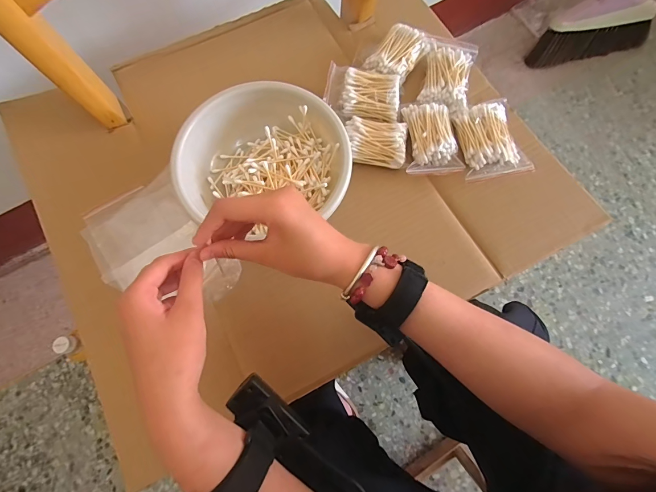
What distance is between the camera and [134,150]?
440 mm

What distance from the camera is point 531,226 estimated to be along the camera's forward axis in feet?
1.271

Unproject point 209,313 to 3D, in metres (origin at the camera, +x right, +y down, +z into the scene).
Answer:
(-0.135, 0.077, 0.371)

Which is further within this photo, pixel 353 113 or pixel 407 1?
pixel 407 1

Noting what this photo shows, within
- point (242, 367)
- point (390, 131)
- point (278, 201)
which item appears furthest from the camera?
point (390, 131)

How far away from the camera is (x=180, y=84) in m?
0.474

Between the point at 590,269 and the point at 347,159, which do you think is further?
the point at 590,269

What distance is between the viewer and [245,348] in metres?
0.374

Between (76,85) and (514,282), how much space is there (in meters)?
0.926

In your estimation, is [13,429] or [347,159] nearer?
[347,159]

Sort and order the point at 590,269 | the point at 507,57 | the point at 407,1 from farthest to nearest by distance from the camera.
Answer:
the point at 507,57, the point at 590,269, the point at 407,1

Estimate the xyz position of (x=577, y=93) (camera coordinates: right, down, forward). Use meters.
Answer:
(0.743, -0.455, 0.968)

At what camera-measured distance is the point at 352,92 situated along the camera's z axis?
0.420 meters

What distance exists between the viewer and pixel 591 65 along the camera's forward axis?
98.7cm

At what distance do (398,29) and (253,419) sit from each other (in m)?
0.499

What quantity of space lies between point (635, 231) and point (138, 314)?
1136 mm

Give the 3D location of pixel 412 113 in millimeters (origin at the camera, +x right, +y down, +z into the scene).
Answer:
(109, -171, 418)

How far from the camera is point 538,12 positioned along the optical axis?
3.405ft

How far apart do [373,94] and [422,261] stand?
224mm

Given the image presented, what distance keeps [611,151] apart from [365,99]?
2.960ft

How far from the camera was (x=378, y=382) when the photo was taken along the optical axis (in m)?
0.762

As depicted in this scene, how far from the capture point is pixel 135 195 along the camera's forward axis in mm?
414

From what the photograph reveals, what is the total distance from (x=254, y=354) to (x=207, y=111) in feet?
0.935
